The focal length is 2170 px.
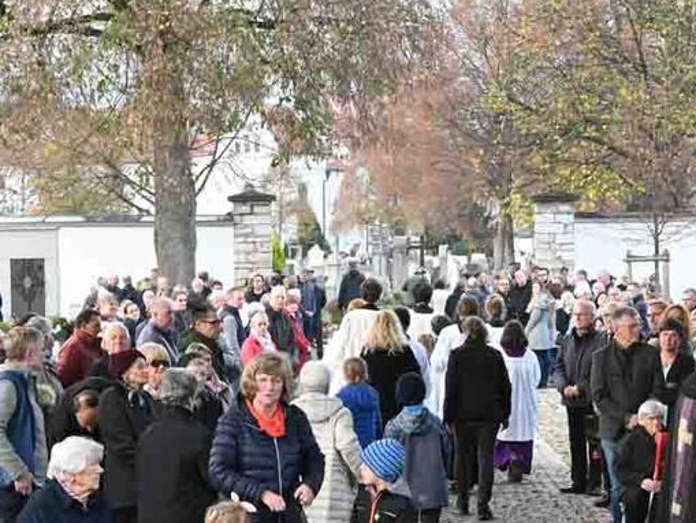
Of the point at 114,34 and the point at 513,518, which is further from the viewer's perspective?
the point at 114,34

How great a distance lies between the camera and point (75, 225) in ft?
163

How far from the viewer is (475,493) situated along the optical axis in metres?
19.9

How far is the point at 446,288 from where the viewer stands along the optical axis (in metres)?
54.8

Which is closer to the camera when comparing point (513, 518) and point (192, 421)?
point (192, 421)

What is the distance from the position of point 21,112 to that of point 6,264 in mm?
10376

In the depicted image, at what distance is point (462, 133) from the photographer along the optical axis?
210ft

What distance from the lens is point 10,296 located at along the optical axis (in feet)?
162

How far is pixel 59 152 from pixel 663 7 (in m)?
15.5

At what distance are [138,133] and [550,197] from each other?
13434mm

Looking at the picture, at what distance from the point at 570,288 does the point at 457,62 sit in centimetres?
2721

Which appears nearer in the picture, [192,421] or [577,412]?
[192,421]

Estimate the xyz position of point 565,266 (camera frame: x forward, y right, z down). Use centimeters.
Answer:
(4803, 481, 11)

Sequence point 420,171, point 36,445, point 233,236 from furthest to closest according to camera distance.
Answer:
point 420,171
point 233,236
point 36,445

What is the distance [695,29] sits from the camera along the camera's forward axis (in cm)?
5134

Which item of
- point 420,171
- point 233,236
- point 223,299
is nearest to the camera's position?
point 223,299

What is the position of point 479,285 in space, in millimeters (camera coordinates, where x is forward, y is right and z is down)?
(41975, 2540, 462)

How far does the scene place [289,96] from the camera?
1587 inches

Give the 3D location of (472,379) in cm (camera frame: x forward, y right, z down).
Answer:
(1768, 101, 96)

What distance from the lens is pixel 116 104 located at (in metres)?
39.8

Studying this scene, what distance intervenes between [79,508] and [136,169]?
42.4 meters

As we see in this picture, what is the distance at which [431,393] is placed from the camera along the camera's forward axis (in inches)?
759

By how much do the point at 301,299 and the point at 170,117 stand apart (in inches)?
161
